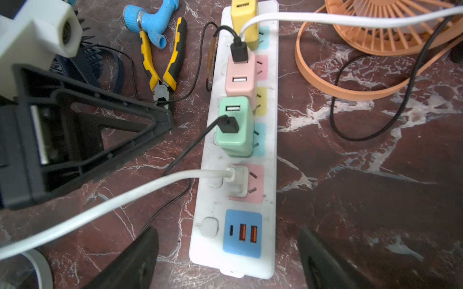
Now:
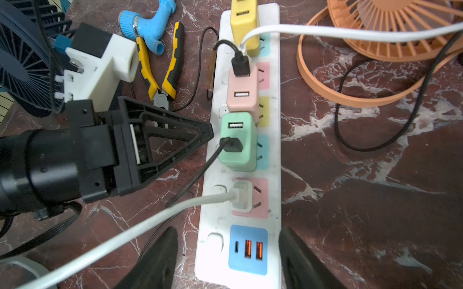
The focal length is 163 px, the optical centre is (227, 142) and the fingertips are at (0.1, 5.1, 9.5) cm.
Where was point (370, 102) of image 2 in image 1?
[364, 95]
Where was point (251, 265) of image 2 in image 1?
[245, 248]
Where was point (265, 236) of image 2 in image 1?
[260, 220]
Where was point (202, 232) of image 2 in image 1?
[198, 216]
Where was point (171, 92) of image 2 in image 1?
[172, 83]
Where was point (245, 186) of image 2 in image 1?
[241, 169]
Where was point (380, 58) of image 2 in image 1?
[374, 53]
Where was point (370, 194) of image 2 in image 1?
[363, 183]
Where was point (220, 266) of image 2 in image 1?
[214, 250]
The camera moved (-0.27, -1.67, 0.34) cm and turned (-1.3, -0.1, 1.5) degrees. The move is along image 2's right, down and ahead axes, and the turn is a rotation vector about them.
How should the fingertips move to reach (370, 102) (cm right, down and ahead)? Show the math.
In image 1: (364, 95)
Lens distortion: small
Corrected for the turn = (364, 95) rotated by (1.3, 0.1, -1.5) degrees = (364, 87)
Parallax in y = 87 - 102 = -15 px
Pixels from centre = 87 - 142 = -55 px
Depth = (focal length * move down - pixels from centre * move ahead) / parallax = (163 * (-1.67) - (-55) * 0.34) / (-15) = (-272.21 - (-18.7)) / (-15) = -253.51 / (-15) = 16.9 cm
Right of the camera ≈ 14.9 cm
Down from the camera ≈ -3.9 cm
From the fingertips = (right, down, depth) - fingertips = (14.9, -3.9, 16.9) - (0.1, 5.1, 9.5) = (14.8, -9.0, 7.4) cm
Would closing now pinch that exact spot? no
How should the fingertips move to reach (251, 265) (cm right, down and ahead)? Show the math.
In image 1: (245, 248)
Lens distortion: small
Corrected for the turn = (245, 248) rotated by (1.3, 0.1, -1.5) degrees = (248, 242)
Parallax in y = 242 - 265 = -23 px
Pixels from centre = 242 - 142 = 100 px
Depth = (focal length * move down - pixels from centre * move ahead) / parallax = (163 * (-1.67) - 100 * 0.34) / (-23) = (-272.21 - 34) / (-23) = -306.21 / (-23) = 13.3 cm
Right of the camera ≈ 2.0 cm
Down from the camera ≈ 9.4 cm
From the fingertips = (right, down, depth) - fingertips = (2.0, 9.4, 13.3) - (0.1, 5.1, 9.5) = (1.9, 4.3, 3.8) cm
Would closing now pinch that exact spot? no
